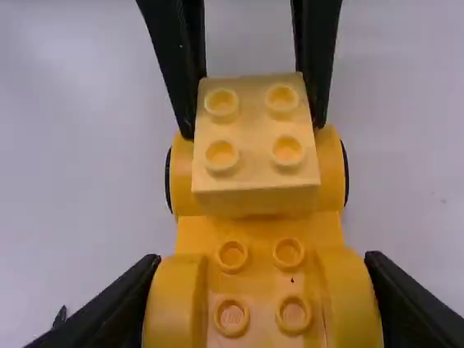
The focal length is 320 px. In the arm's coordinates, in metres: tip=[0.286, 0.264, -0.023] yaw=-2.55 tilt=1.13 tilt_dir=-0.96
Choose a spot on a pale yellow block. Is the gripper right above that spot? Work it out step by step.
Pale yellow block: pixel (256, 138)
Where the gripper would land: (266, 272)
Gap right in the image ≈ -0.002 m
Gap up in the image ≈ 0.026 m
Image right, in the arm's axes = (cos(yaw), sin(yaw)) = (cos(-2.55), sin(-2.55)) = (-0.830, -0.558)
Image up, in the arm's axes = (-sin(yaw), cos(yaw)) = (0.558, -0.830)
Move = gap right · image right + gap up · image up = -0.002 · (-0.830, -0.558) + 0.026 · (0.558, -0.830) = (0.016, -0.020) m
Target = tip + move = (0.286, 0.264) + (0.016, -0.020) = (0.302, 0.244) m
Distance to move = √(0.016² + (-0.020)²) = 0.026 m
Lined up (within 0.02 m)? 0.026 ≥ 0.02, so no
